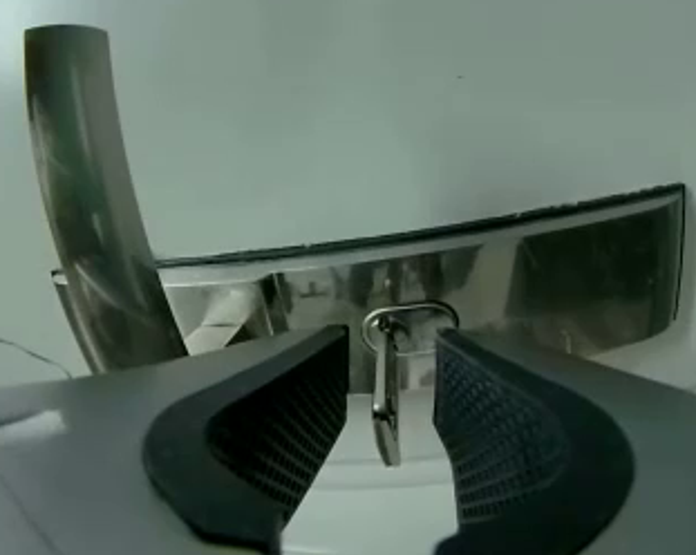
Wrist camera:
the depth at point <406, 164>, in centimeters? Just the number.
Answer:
11.5
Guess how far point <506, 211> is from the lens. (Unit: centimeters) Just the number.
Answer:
11.8
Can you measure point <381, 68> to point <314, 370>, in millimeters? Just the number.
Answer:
100
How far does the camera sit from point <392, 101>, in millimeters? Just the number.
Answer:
105
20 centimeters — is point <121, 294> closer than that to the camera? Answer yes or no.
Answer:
Yes.
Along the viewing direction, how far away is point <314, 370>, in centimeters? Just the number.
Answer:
9.9
